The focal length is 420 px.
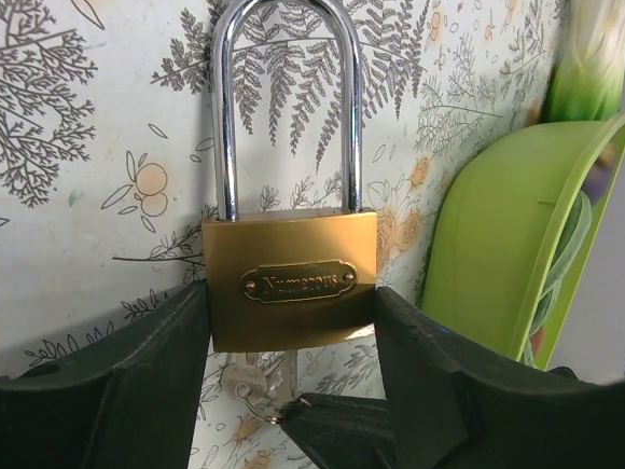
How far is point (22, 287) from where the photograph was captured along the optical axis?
0.335 feet

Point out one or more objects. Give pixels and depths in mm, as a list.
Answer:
- brass padlock [289, 284]: 135 mm
- keys [252, 388]: 167 mm

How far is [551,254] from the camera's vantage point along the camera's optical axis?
239mm

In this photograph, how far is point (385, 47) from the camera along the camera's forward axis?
7.65 inches

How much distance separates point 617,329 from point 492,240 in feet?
1.247

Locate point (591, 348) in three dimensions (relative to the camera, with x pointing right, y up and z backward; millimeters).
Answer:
(351, -144, -538)

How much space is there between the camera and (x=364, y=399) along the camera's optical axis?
0.564 feet

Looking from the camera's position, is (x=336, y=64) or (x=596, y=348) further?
(x=596, y=348)

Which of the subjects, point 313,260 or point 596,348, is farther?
point 596,348

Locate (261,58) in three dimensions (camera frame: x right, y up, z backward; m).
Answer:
(-0.017, 0.058, -0.141)

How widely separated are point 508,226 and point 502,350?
8.0cm

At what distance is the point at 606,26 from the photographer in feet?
1.251

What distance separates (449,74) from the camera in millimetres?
255

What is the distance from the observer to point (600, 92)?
410 millimetres

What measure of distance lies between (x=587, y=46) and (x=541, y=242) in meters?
0.265

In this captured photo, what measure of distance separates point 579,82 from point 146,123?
1.445 feet

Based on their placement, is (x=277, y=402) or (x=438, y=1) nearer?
(x=277, y=402)

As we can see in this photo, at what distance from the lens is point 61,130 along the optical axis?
9.9 cm
